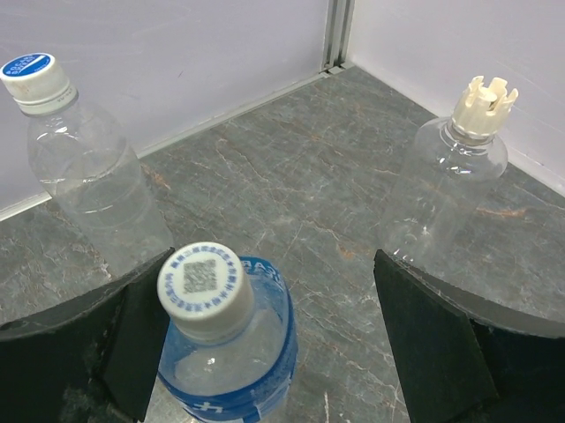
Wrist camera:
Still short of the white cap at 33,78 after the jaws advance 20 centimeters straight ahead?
No.
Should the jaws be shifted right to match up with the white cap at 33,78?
No.
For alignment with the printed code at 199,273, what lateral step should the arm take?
Looks like 2.5 centimeters left.
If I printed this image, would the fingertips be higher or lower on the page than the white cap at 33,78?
The fingertips are lower in the image.
